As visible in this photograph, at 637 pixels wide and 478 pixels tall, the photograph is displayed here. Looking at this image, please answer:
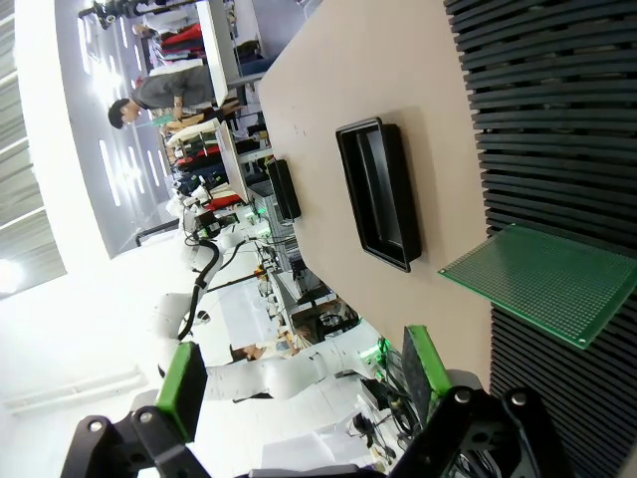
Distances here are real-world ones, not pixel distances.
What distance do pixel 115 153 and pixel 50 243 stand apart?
1.984 metres

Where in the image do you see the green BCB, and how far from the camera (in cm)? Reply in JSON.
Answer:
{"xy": [552, 280], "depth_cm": 18.2}

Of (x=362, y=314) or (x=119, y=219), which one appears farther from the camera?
(x=119, y=219)

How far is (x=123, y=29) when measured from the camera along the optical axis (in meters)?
5.831

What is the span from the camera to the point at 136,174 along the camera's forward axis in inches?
227.93

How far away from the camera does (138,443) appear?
0.271 ft

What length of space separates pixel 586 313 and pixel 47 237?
4.575 m

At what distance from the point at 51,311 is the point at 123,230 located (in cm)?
153.1

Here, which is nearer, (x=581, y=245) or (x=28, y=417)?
(x=581, y=245)

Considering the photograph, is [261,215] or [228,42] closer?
[228,42]

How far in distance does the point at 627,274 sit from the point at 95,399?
5027 millimetres

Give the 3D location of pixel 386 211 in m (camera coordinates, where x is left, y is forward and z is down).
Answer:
(-0.093, 0.496, -0.049)

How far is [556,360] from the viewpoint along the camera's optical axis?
0.240m

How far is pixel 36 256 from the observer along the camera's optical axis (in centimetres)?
331.3

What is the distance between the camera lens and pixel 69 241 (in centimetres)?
340.3

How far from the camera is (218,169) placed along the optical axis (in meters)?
3.845

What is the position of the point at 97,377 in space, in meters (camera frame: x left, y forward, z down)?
(2.814, 3.743, 1.654)

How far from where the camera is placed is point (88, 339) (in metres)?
3.638
